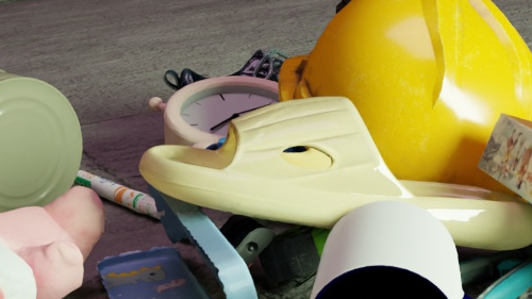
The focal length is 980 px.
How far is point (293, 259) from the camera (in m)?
0.628
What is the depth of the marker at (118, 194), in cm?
85.2
